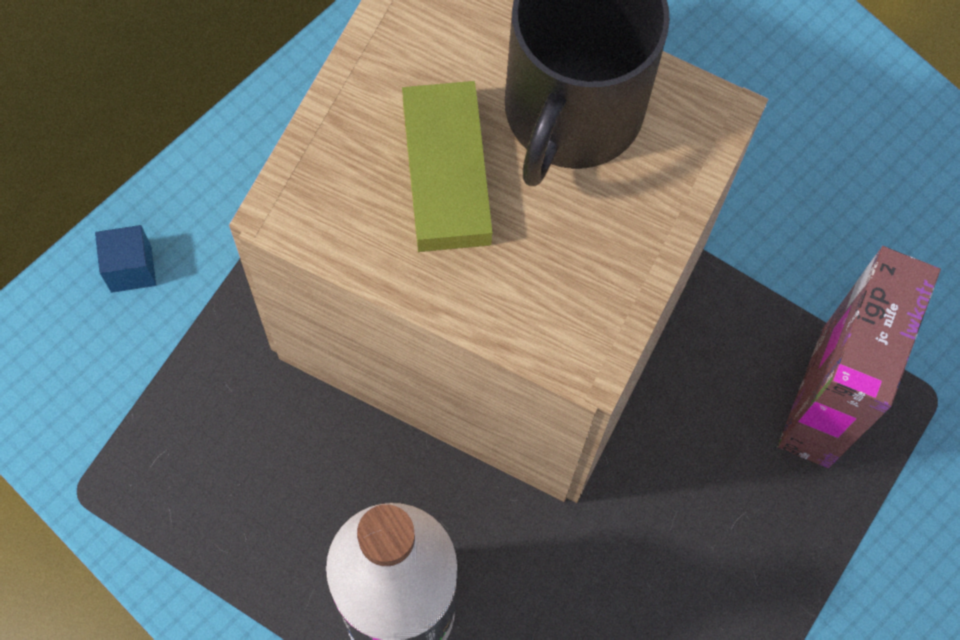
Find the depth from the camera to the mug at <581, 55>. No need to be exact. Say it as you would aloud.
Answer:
One hundred three centimetres.
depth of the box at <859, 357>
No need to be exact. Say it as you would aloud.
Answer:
One hundred six centimetres.
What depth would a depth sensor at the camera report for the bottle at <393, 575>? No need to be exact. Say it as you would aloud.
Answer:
Ninety-four centimetres.
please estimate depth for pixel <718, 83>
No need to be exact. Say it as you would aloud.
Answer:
One hundred three centimetres.
